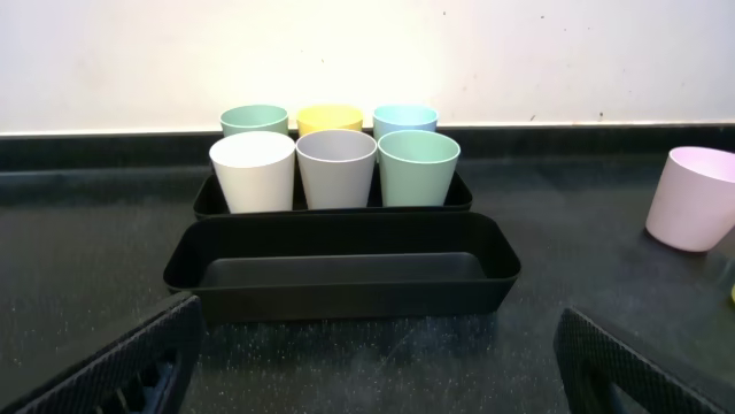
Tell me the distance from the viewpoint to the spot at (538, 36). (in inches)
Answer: Close to 17.8 inches.
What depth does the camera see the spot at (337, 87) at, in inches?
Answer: Maybe 18.1 inches.
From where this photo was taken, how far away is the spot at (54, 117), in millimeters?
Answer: Its depth is about 443 millimeters.
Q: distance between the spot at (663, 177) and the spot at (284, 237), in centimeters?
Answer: 36.7 centimeters
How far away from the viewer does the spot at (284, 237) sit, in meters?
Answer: Approximately 0.331 meters.
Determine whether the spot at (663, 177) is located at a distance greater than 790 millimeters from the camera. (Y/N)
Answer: N.
